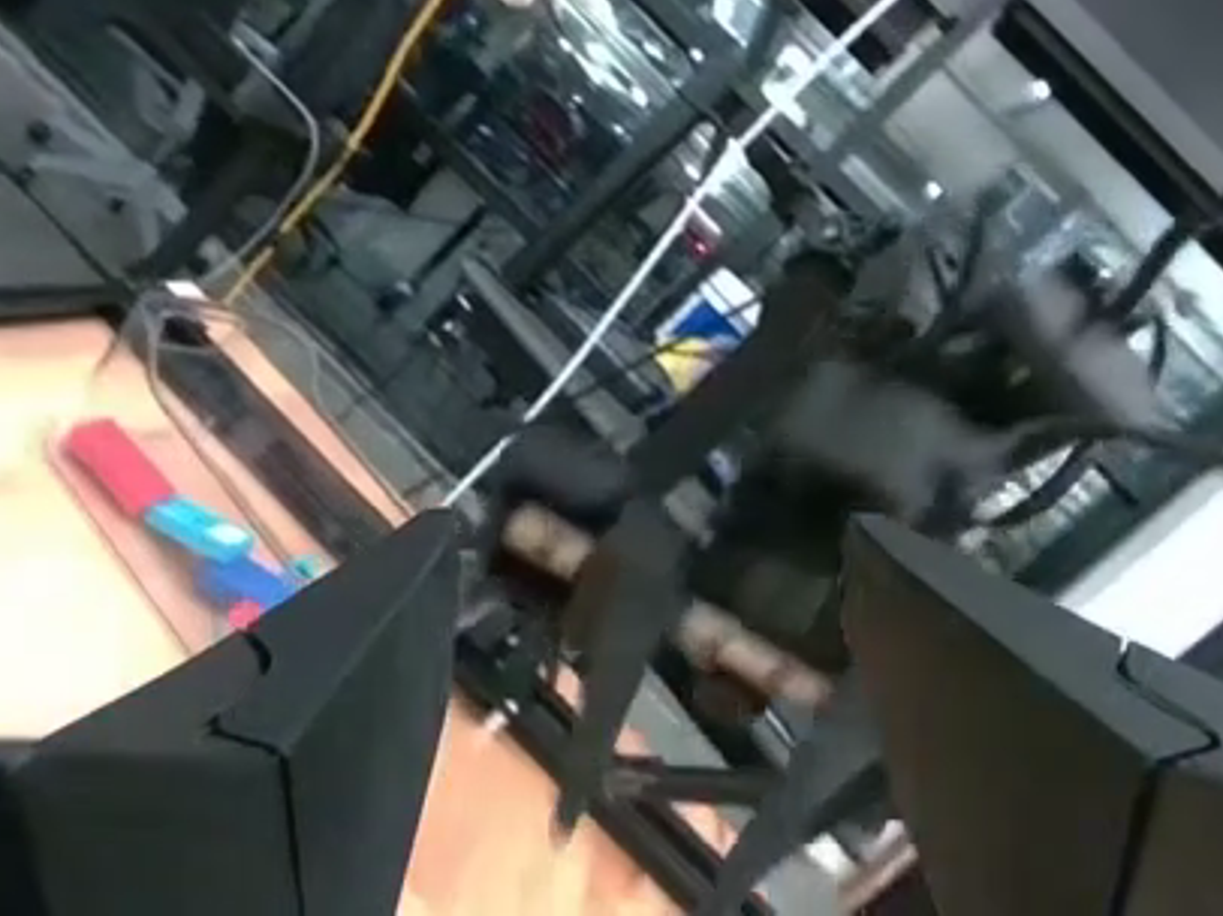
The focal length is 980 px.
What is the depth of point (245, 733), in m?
0.059
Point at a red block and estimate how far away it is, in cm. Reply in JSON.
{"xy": [103, 447], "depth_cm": 56.9}
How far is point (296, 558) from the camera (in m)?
0.671
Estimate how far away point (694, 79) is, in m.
1.184
